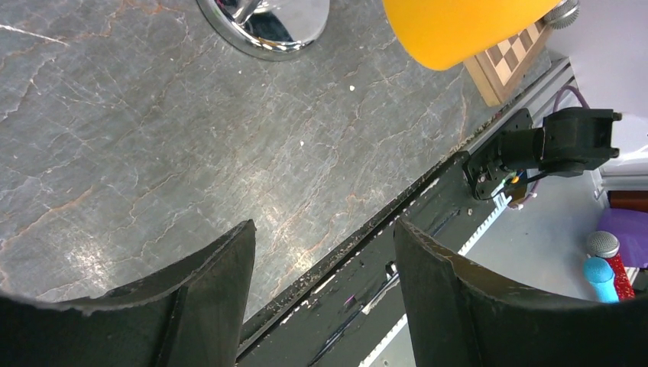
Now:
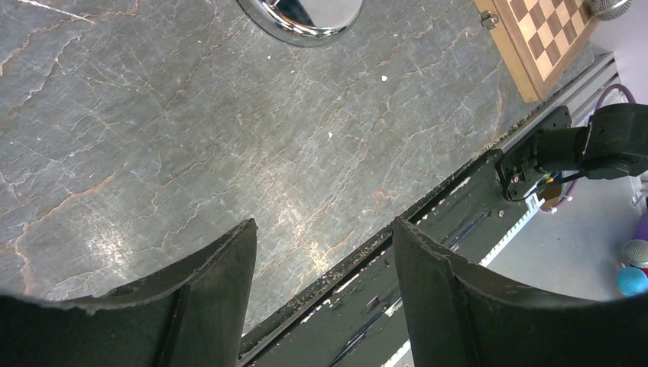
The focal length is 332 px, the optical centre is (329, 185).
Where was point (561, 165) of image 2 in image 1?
[525, 164]
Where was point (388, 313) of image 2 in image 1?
[365, 311]
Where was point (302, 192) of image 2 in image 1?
[277, 198]
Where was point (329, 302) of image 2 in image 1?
[307, 303]
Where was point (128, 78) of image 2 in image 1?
[103, 96]
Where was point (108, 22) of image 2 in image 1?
[81, 44]
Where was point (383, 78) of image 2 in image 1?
[351, 88]
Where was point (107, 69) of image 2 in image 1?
[82, 88]
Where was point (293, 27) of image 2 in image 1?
[262, 43]
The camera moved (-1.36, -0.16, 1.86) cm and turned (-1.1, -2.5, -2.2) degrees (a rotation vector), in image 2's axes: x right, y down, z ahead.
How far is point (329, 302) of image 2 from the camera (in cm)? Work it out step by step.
Same point in image 1: (307, 303)
Lens distortion: small
With the camera's turn undone = (307, 303) rotated by (1.1, 2.5, 2.2) degrees = (317, 295)
Shift in x = 317 − 329 = -12 px
Pixels from centre = 317 − 329 = -12 px
Depth = (focal length × move right − pixels from centre × move ahead) ÷ shift = (332 × (-1.36) − (-12) × 1.86) ÷ (-12) = (-451.52 − (-22.32)) ÷ (-12) = -429.2 ÷ (-12) = 35.8 cm
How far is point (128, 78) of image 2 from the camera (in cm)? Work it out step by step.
Same point in image 1: (103, 96)
Lens distortion: small
With the camera's turn undone = (103, 96) rotated by (1.1, 2.5, 2.2) degrees = (126, 84)
Shift in y = 84 − 78 = 6 px, too small to triangulate
Depth ≈ 26.3 cm
